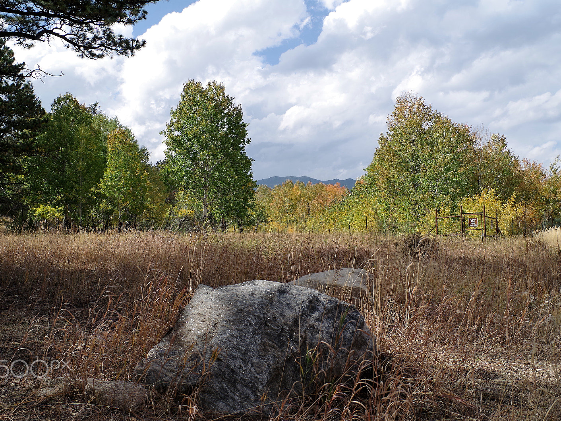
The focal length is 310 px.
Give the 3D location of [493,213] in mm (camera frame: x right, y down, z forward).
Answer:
(12690, 186, 18330)

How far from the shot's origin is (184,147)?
20.3m

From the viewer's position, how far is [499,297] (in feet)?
15.6

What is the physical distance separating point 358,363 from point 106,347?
2.03 metres

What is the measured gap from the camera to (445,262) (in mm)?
7608

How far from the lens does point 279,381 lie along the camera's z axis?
7.23ft

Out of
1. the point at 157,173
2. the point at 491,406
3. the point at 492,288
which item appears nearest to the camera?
the point at 491,406

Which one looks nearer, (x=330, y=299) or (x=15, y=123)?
(x=330, y=299)

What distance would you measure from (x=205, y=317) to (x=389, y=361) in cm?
150

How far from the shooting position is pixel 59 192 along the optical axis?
841 inches

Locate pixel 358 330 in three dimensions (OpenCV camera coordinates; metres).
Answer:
(0.62, 0.96, 2.48)

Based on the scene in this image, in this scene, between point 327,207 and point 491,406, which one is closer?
point 491,406

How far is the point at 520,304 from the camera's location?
15.3ft

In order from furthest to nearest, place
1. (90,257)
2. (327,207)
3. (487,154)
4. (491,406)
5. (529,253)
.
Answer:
(327,207)
(487,154)
(529,253)
(90,257)
(491,406)

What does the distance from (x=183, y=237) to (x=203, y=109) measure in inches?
561

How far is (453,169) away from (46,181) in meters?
27.4

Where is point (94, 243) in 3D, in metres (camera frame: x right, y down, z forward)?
(-4.42, 0.78, 7.61)

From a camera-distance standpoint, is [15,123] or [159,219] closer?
[15,123]

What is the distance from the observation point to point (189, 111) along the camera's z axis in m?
20.9

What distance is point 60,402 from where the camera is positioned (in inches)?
79.2

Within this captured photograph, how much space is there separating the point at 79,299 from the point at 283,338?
403cm

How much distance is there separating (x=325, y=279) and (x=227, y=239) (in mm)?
4951

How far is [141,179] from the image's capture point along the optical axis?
2385 centimetres
